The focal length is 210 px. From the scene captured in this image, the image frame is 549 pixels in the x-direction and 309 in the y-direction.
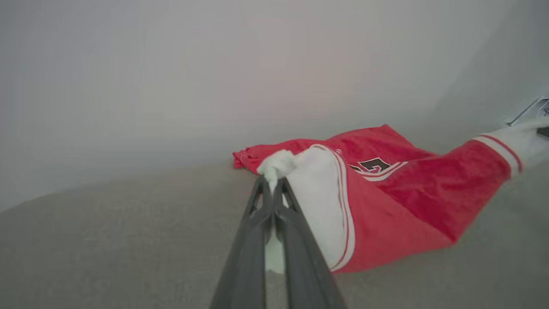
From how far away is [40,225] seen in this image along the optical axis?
26.1 cm

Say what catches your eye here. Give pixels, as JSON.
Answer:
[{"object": "garment", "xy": [386, 201]}]

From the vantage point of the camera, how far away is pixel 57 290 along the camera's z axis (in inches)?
8.04

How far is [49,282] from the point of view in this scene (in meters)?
0.211
